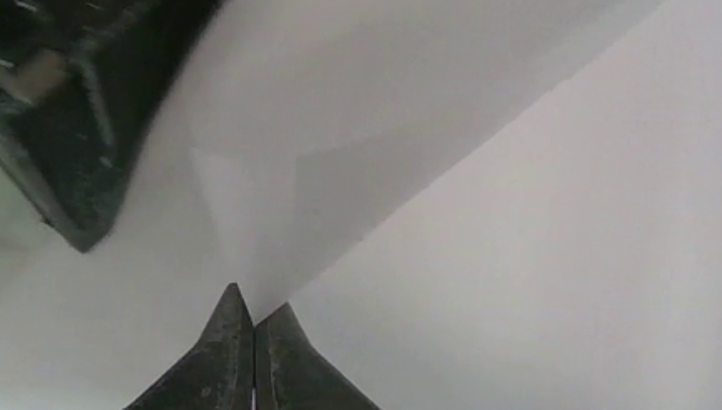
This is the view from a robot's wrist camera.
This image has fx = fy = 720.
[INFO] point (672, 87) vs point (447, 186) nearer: point (447, 186)
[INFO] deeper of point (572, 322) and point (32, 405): point (572, 322)
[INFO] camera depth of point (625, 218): 357 mm
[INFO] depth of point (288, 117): 261 mm
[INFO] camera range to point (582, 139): 347 mm
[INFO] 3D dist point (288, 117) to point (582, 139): 153 mm
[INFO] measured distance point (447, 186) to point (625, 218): 109 mm
